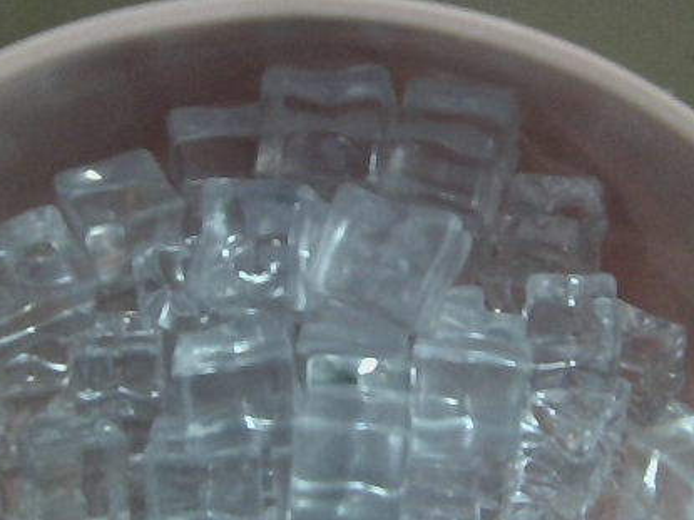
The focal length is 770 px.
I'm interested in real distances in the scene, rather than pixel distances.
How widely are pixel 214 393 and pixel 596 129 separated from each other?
0.300ft

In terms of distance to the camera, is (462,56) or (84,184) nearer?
(462,56)

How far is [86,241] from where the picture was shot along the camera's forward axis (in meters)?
0.16

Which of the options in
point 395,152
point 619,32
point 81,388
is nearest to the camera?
point 395,152

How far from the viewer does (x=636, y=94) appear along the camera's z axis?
0.344 feet

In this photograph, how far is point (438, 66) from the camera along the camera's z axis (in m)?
0.12

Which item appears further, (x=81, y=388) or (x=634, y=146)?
(x=81, y=388)

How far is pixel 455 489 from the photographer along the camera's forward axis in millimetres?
167

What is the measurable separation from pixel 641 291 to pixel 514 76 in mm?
66

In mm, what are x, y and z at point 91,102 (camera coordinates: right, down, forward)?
(-44, -27, 131)

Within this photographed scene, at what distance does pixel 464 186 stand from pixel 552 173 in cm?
2.0

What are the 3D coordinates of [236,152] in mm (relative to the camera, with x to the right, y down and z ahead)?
(-22, -21, 151)

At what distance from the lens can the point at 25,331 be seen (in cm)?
16.6

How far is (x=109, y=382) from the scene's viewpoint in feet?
0.56

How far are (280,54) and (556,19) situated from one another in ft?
0.32

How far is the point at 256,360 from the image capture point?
0.16 metres

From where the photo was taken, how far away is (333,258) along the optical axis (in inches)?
5.79
